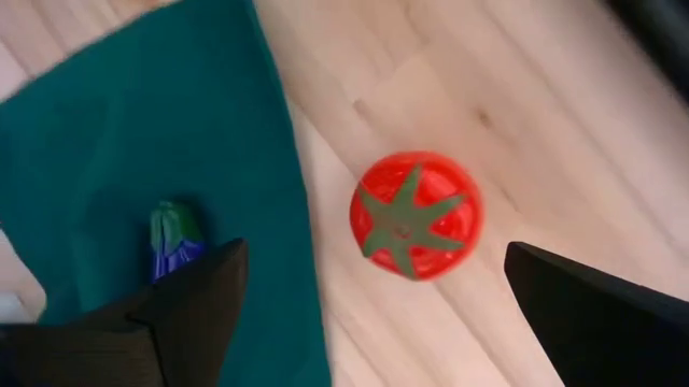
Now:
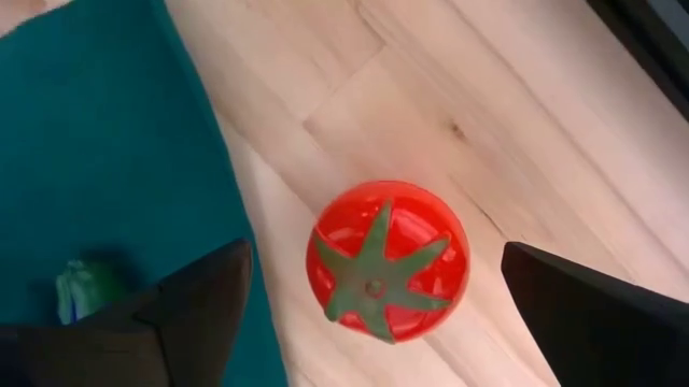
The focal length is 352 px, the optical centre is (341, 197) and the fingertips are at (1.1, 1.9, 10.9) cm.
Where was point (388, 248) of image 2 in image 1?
[416, 199]
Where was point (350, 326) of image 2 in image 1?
[380, 264]
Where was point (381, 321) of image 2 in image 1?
[407, 259]
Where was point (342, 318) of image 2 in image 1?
[375, 255]
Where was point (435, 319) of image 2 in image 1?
[450, 261]
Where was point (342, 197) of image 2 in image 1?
[382, 160]
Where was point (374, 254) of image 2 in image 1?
[405, 203]
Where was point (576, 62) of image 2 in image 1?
[592, 63]
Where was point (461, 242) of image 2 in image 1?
[475, 199]
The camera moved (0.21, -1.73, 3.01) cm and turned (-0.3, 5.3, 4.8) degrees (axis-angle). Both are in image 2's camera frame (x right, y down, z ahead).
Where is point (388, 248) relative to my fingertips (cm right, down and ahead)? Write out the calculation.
Match in image 1: (416, 199)
Lens distortion: small
With the camera's turn undone = (416, 199) rotated by (0.3, -5.3, -4.8) degrees = (382, 192)
Parallax in y = 192 − 248 = -56 px
Pixels from centre = 192 − 197 = -5 px
Depth = (focal length × move down − pixels from centre × move ahead) / parallax = (352 × (-1.73) − (-5) × 3.01) / (-56) = (-608.96 − (-15.05)) / (-56) = -593.91 / (-56) = 10.6 cm
Right of the camera = (x − centre x) × depth / focal length = (388 − 341) × 10.6 / 352 = 1.4 cm
Down from the camera = (y − centre y) × depth / focal length = (248 − 197) × 10.6 / 352 = 1.5 cm
Offset = (right, down, depth) − fingertips = (1.4, 1.5, 10.6) − (1.1, 1.9, 10.9) = (0.3, -0.4, -0.3) cm
Between the fingers? yes
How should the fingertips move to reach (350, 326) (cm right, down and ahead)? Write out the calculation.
Match in image 1: (380, 264)
Lens distortion: small
With the camera's turn undone = (380, 264) rotated by (0.3, -5.3, -4.8) degrees = (353, 260)
Parallax in y = 260 − 326 = -66 px
Pixels from centre = 260 − 197 = 63 px
Depth = (focal length × move down − pixels from centre × move ahead) / parallax = (352 × (-1.73) − 63 × 3.01) / (-66) = (-608.96 − 189.63) / (-66) = -798.59 / (-66) = 12.1 cm
Right of the camera = (x − centre x) × depth / focal length = (350 − 341) × 12.1 / 352 = 0.3 cm
Down from the camera = (y − centre y) × depth / focal length = (326 − 197) × 12.1 / 352 = 4.4 cm
Offset = (right, down, depth) − fingertips = (0.3, 4.4, 12.1) − (1.1, 1.9, 10.9) = (-0.8, 2.5, 1.2) cm
Between the fingers? no
